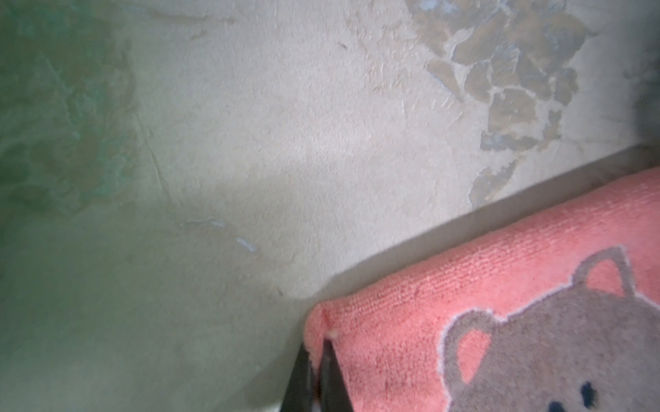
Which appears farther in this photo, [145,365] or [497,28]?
[497,28]

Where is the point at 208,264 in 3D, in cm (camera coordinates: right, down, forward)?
(-4.4, 2.5, 9.4)

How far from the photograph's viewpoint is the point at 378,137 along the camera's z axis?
10.7 cm

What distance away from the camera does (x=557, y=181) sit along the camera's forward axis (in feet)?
0.396

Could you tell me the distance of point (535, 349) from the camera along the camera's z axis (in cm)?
11.3

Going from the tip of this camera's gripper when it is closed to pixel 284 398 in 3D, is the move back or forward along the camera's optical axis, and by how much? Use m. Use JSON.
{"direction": "back", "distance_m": 0.031}

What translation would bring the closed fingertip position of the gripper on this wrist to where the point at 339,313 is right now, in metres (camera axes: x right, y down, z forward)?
(0.010, -0.005, 0.004)

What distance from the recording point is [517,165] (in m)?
0.117

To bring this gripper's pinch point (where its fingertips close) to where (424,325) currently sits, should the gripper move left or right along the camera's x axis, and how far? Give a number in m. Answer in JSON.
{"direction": "right", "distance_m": 0.049}

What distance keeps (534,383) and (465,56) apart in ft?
0.505

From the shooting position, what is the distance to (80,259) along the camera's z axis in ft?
0.288

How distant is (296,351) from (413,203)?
0.264 ft

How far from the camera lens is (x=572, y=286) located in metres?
0.115

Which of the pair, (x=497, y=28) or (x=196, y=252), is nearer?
(x=196, y=252)

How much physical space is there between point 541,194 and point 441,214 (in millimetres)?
58

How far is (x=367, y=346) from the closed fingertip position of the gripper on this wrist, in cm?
2.5

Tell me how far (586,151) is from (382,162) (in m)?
0.116

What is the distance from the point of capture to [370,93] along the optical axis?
10.6 cm

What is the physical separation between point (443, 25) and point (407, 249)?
104 millimetres

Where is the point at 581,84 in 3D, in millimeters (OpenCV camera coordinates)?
(143, -58, 124)

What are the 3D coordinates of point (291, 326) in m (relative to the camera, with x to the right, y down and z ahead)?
(-0.011, 0.051, 0.099)

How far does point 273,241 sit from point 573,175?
0.159 meters

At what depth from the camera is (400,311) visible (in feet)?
0.327

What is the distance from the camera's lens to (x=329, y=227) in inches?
4.02
